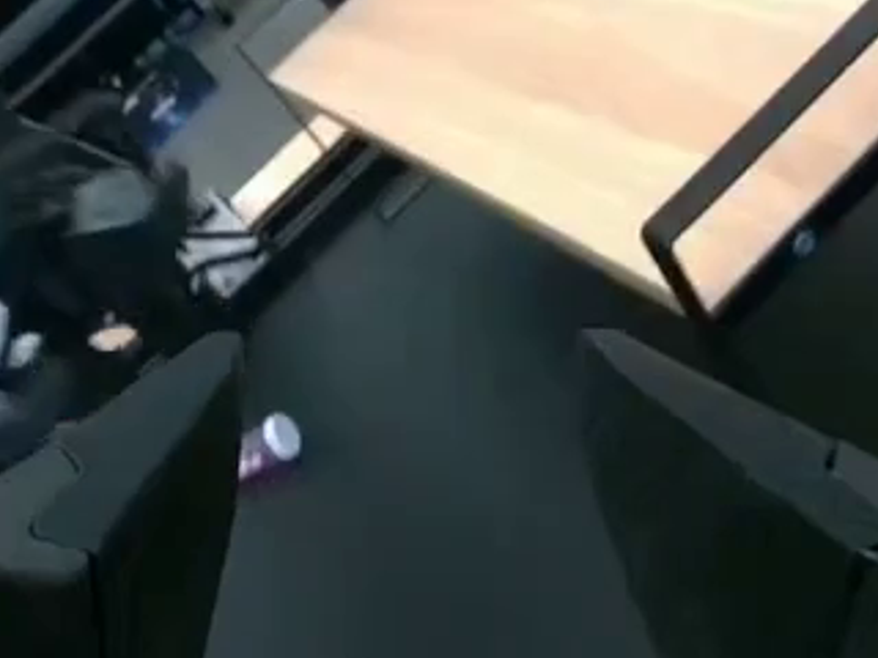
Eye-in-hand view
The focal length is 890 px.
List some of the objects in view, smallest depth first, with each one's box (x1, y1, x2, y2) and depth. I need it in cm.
1. purple bottle with white cap: [239, 411, 302, 483]; 53.7 cm
2. white bottle cap: [263, 411, 302, 461]; 54.1 cm

